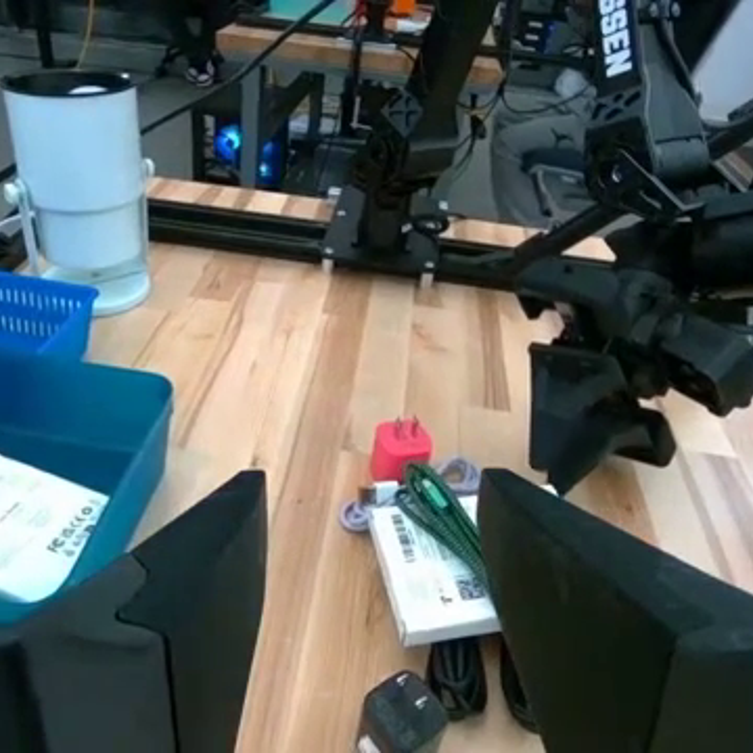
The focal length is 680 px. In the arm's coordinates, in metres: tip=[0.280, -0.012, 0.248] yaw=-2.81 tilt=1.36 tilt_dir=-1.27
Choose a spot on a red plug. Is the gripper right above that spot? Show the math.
Red plug: at (404, 446)
Where the gripper would land: below the picture
Error right in the picture ≈ 0.069 m
Error up in the picture ≈ 0.279 m
Picture right, in the arm's axes = (cos(yaw), sin(yaw)) = (cos(-2.81), sin(-2.81)) = (-0.946, -0.326)
Picture up, in the arm's axes = (-sin(yaw), cos(yaw)) = (0.326, -0.946)
Move = error right × picture right + error up × picture up = 0.069 × (-0.946, -0.326) + 0.279 × (0.326, -0.946) = (0.026, -0.286) m
Goal = tip + move = (0.280, -0.012) + (0.026, -0.286) = (0.306, -0.298) m
Distance to move = √(0.026² + (-0.286)²) = 0.287 m
Lined up (within 0.02 m)? 0.287 ≥ 0.02, so no
